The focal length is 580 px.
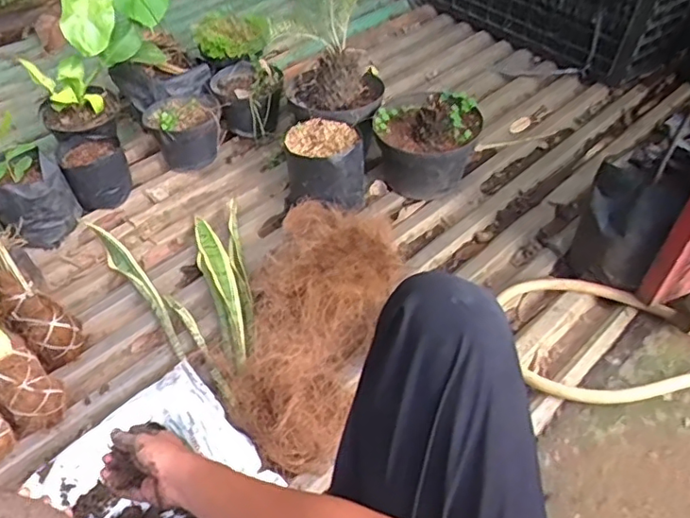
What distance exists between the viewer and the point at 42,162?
109.5 centimetres

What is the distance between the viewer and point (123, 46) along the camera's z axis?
1.188 meters

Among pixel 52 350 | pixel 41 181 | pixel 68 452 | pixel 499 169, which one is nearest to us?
pixel 68 452

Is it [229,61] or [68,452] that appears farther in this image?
[229,61]

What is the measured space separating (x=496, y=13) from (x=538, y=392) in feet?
3.965

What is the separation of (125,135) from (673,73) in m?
1.415

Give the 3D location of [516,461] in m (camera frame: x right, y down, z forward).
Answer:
(0.130, 0.154, 0.451)

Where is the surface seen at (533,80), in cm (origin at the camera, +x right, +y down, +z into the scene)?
(48.8, -46.3, 154.2)

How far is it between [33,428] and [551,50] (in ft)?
4.882

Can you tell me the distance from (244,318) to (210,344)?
7.4 cm

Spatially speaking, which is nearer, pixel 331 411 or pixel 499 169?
pixel 331 411

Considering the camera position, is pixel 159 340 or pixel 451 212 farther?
pixel 451 212

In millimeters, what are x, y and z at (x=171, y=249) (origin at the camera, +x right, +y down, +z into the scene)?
(-343, -19, 1113)

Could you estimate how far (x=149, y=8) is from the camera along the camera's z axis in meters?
1.135

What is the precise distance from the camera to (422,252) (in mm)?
1088

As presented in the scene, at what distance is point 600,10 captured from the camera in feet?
5.216

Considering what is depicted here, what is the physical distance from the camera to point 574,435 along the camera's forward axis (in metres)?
0.838

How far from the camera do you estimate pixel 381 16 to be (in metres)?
1.830

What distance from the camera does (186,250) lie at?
3.622 feet

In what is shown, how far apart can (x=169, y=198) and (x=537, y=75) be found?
0.998m

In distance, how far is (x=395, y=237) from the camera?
1067 millimetres

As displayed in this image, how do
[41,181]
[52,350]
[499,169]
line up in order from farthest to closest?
1. [499,169]
2. [41,181]
3. [52,350]

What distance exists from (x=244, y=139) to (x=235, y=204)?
0.263 m
